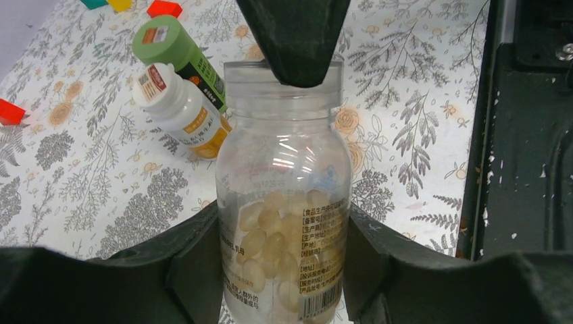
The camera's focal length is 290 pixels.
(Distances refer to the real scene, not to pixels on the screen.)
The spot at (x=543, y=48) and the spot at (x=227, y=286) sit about 13 inches from each other.
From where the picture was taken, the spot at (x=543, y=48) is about 10 inches away.
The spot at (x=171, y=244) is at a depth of 3 inches.
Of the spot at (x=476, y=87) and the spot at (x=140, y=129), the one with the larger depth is the spot at (x=140, y=129).
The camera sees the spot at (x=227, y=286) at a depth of 4 inches.
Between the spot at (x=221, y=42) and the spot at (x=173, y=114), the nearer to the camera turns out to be the spot at (x=173, y=114).
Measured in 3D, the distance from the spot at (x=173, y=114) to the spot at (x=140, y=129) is 6 inches.
